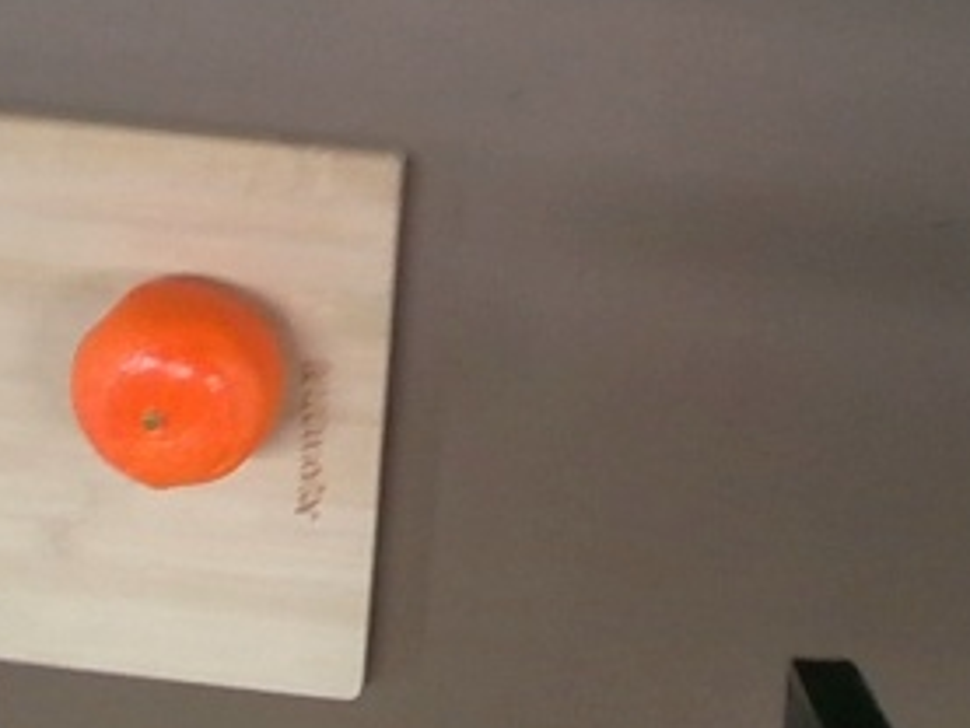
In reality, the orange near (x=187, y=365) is 8 cm wide.
